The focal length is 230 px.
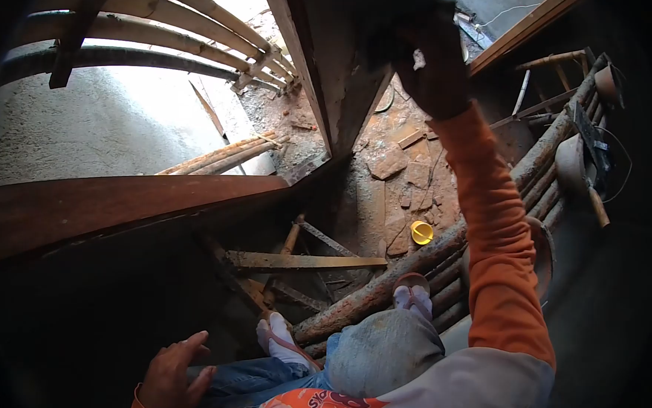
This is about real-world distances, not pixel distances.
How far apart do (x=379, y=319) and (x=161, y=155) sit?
1.239m

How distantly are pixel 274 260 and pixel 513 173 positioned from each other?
30.49 inches

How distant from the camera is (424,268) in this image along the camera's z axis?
1.598 feet

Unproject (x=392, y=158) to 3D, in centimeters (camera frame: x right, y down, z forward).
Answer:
(58.3, -39.9, 193.1)

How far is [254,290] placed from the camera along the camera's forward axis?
628 millimetres

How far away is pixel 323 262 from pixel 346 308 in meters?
0.441

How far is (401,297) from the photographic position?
467mm

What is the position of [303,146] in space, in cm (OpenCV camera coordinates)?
(-20.3, -51.0, 199.5)

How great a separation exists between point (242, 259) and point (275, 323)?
21.3cm

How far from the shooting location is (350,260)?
114.7 cm

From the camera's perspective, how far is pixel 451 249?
1.561 feet

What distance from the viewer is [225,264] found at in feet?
1.913

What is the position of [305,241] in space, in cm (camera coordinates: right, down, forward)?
(-13.8, 25.5, 155.8)

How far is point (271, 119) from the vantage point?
200.5 cm

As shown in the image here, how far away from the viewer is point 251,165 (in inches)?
79.34

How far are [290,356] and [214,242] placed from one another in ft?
1.283

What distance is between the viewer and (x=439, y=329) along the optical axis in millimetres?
502
